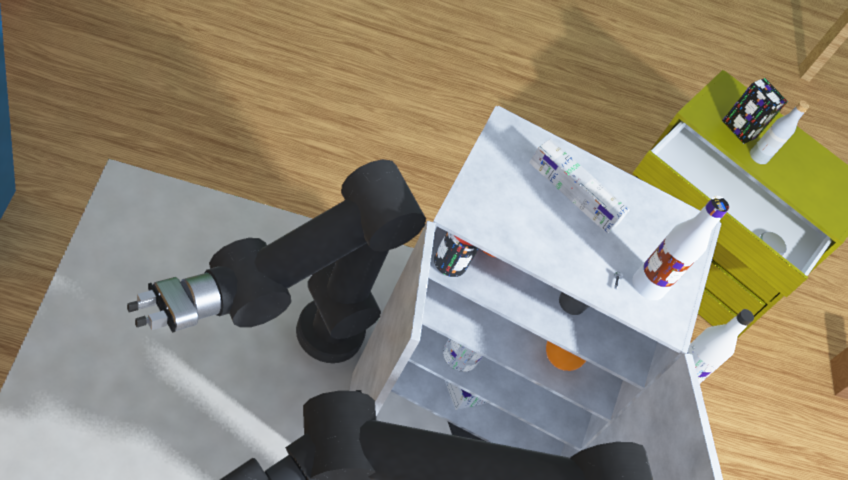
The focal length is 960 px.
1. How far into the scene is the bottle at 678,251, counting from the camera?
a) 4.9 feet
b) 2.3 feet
a) 4.9 feet
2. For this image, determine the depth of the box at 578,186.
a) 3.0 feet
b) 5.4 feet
b) 5.4 feet
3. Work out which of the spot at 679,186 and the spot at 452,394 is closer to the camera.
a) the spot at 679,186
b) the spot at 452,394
b) the spot at 452,394
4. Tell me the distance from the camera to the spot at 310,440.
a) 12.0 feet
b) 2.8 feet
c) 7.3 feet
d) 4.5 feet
d) 4.5 feet
